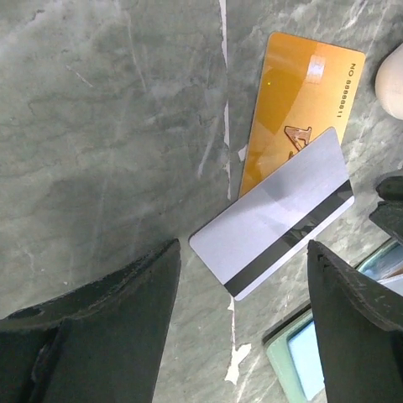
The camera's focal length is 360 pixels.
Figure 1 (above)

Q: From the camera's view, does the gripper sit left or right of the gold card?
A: Left
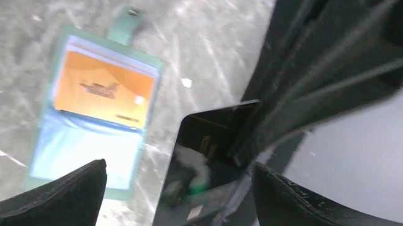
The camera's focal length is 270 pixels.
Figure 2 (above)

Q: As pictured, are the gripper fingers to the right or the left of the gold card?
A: Right
